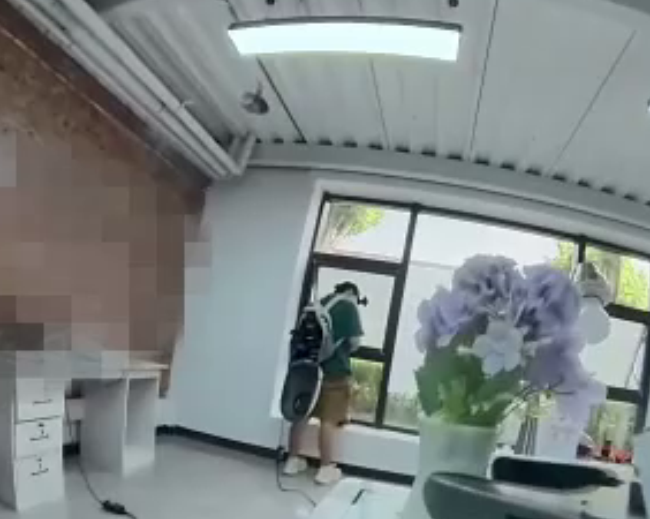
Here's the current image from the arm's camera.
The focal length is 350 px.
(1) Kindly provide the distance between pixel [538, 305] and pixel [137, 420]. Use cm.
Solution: 287.3 cm
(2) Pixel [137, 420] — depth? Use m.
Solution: 2.364 m
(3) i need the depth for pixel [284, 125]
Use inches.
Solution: 128.3 in
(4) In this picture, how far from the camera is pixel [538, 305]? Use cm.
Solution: 16.9 cm
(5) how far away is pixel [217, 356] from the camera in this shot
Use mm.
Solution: 3158 mm
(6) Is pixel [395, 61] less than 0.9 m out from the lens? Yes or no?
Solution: no
